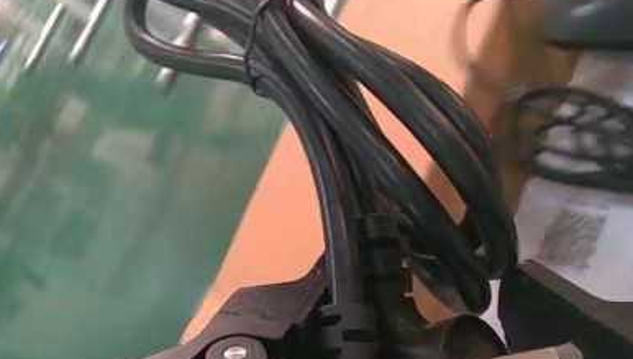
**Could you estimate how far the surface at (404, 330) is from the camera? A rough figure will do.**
13 cm

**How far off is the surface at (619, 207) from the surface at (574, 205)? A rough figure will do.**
2 cm

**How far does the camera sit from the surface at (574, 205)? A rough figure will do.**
27 cm

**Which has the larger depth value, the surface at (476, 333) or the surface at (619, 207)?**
The surface at (619, 207)

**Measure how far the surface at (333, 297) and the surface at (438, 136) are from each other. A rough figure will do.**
4 cm

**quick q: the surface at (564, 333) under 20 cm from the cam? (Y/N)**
Y

